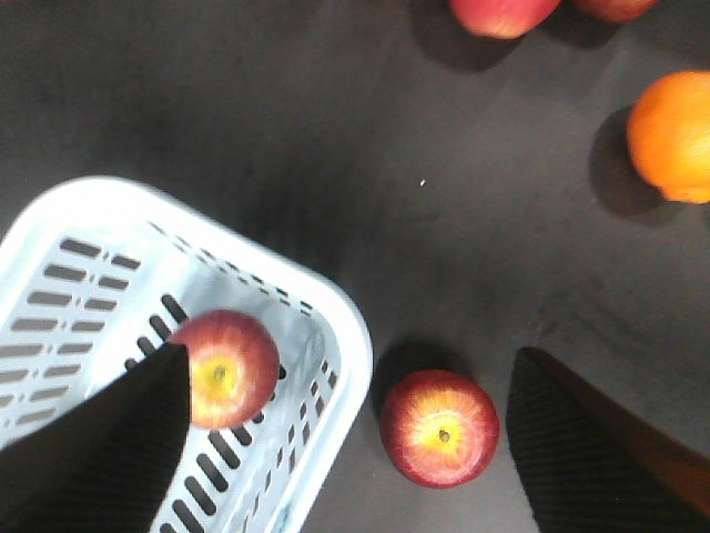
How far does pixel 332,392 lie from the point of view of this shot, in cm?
roughly 29.2 centimetres
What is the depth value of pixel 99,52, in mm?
roughly 453 millimetres
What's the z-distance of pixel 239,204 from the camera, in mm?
roughly 440 millimetres
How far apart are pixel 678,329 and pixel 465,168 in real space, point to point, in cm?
roughly 21.1 centimetres
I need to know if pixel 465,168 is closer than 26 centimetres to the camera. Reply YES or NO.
NO
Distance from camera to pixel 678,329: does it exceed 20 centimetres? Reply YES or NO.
YES
